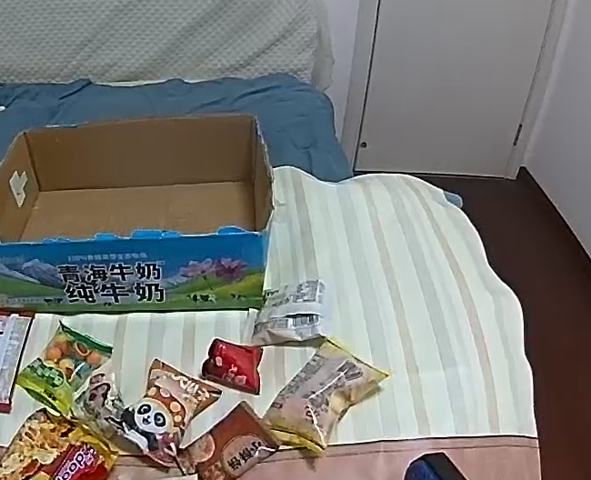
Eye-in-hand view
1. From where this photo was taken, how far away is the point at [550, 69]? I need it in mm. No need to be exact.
Estimated at 2166 mm.
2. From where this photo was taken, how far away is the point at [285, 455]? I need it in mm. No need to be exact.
Estimated at 502 mm.
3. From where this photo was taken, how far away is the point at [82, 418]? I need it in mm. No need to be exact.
Estimated at 502 mm.
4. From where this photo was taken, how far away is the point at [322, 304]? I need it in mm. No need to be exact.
Estimated at 597 mm.
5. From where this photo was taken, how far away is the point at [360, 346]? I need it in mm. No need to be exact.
Estimated at 584 mm.
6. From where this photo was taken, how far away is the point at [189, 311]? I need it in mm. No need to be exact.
Estimated at 612 mm.
